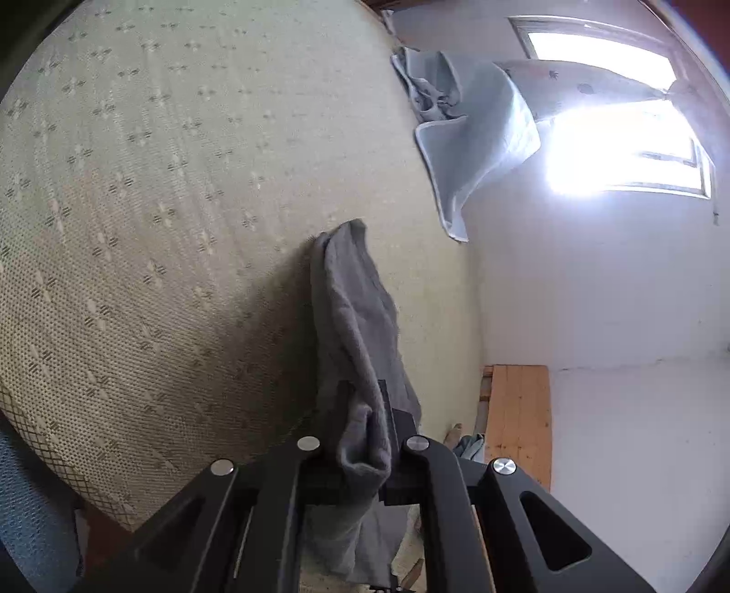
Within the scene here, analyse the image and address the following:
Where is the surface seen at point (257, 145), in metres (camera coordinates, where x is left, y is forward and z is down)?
(0.079, 0.174, -0.129)

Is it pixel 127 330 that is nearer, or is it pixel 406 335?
pixel 127 330

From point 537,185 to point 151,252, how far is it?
1.325 m

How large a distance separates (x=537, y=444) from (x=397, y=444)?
4.699ft

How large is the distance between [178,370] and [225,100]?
18.6 cm

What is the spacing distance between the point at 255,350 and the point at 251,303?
3.1 cm

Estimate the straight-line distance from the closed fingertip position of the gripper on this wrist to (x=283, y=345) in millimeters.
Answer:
89

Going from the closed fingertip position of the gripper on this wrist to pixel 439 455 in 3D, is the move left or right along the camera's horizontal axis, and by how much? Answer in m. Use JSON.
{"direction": "right", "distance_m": 0.022}

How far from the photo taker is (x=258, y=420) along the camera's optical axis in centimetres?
17.0

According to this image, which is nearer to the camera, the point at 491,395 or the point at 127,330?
the point at 127,330

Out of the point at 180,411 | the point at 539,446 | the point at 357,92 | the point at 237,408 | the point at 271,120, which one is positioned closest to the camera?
the point at 180,411

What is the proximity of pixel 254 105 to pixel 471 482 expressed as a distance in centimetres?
26.4

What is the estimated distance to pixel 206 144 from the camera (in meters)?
0.135

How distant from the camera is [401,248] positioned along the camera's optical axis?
42.9 cm

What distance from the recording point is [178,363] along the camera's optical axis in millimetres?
124

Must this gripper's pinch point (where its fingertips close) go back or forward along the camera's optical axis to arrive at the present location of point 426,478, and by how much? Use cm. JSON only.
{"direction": "back", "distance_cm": 6.5}

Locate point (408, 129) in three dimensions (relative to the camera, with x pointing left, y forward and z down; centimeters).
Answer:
(-11.1, 54.9, -43.5)

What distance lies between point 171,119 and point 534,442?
5.156 feet

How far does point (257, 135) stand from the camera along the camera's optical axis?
17.3cm

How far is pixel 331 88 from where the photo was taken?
0.874ft

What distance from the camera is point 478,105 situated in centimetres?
64.9

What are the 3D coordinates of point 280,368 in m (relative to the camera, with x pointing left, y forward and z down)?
(0.058, 0.193, 0.039)

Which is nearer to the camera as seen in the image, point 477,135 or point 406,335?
point 406,335

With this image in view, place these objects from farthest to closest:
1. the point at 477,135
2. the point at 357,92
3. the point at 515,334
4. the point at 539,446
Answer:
the point at 515,334 → the point at 539,446 → the point at 477,135 → the point at 357,92

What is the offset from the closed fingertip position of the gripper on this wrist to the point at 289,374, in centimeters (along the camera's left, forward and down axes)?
(5.3, 7.1, 1.0)

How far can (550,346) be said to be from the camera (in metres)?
1.264

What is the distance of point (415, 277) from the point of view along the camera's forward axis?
483 mm
